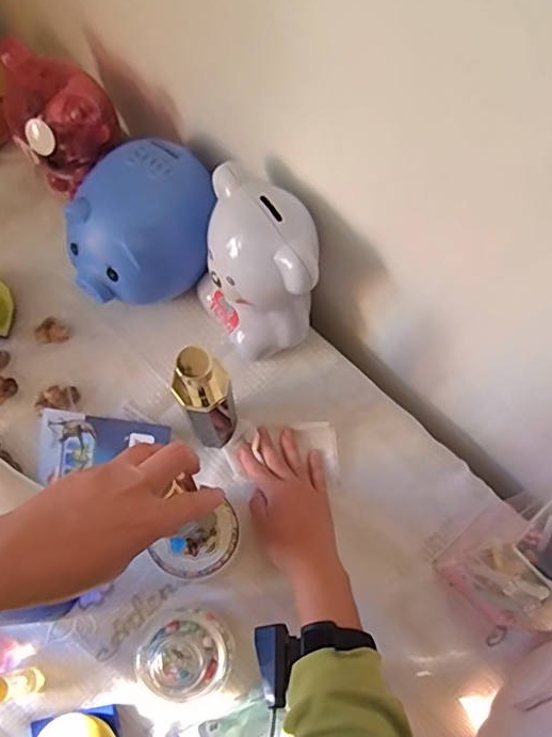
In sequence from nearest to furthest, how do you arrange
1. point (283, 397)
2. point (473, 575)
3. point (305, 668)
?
point (305, 668), point (473, 575), point (283, 397)

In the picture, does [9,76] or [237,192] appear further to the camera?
[9,76]

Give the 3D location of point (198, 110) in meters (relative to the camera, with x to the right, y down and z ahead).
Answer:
(-0.105, -0.340, 0.899)

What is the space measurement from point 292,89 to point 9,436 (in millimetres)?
578

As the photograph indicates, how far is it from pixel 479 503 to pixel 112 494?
1.332 ft

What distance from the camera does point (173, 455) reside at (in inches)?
14.44

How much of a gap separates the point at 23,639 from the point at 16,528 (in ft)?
1.03

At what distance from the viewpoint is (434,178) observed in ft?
3.00

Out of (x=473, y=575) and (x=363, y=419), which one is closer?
(x=473, y=575)

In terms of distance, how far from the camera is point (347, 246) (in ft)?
1.90

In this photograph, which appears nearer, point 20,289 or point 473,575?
point 473,575

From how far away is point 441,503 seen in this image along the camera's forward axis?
0.60 metres

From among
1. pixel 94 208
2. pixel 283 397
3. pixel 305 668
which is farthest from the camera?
pixel 283 397

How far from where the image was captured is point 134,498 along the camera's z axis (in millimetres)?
348

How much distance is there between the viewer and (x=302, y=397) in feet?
2.13

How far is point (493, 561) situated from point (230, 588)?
0.25 m

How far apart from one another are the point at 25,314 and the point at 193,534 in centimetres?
32.4

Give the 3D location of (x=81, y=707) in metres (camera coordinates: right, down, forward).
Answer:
(-0.186, 0.321, 0.517)

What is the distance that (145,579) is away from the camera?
0.57 metres

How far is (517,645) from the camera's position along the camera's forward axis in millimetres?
534

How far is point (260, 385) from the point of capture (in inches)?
25.63

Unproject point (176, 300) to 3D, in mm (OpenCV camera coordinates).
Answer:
(-107, -68, 668)

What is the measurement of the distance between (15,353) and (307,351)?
31.6 cm
